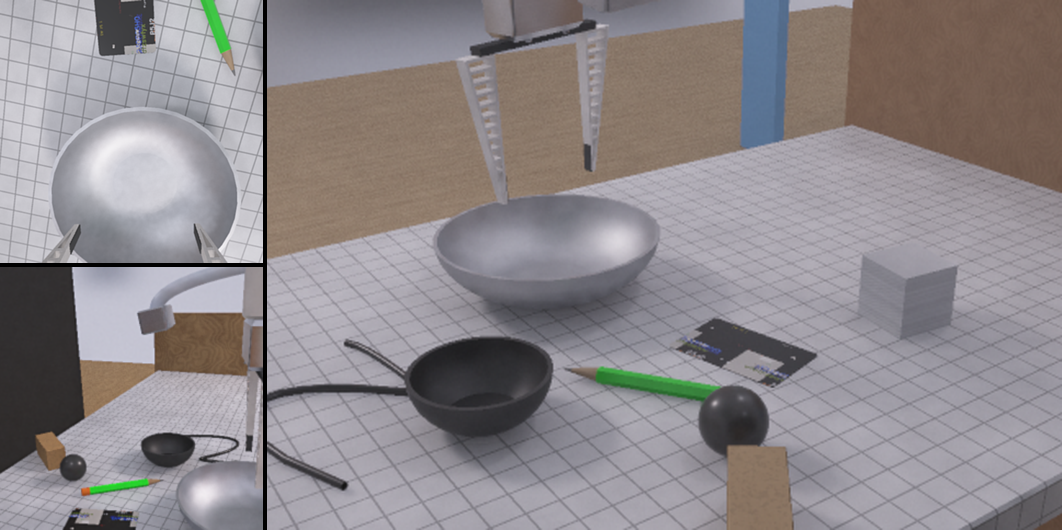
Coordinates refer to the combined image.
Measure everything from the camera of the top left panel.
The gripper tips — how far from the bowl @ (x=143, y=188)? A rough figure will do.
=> Close to 76 millimeters.
